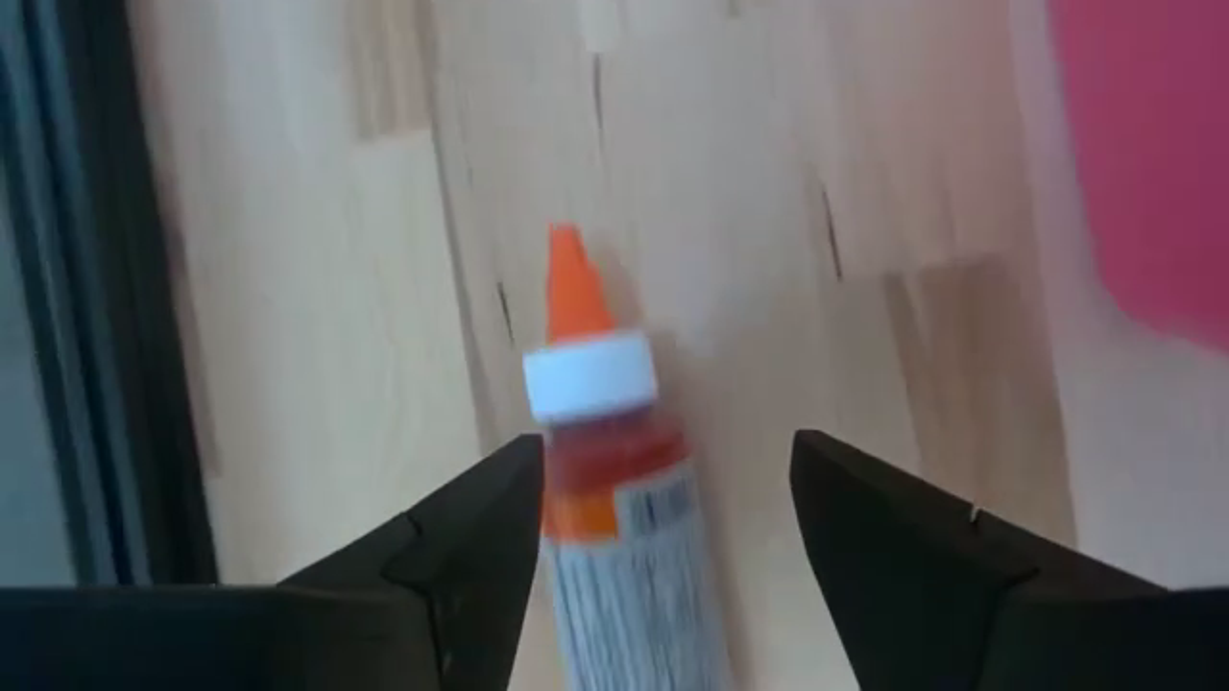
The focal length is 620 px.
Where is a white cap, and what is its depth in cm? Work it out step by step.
Position in the image: (590, 377)
Edges: (528, 391), (652, 364)
Span in pixels = √((652 - 528)² + (391 - 364)²) = 127 px
Real span ≈ 2.6 cm
Depth = focal length · real span / span in pixels = 620 · 2.6 / 127 = 12.7 cm
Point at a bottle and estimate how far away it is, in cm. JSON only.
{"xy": [638, 615], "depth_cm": 12.3}
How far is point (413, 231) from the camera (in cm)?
16.3
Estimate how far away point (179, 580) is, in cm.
18.4
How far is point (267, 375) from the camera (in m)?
0.178
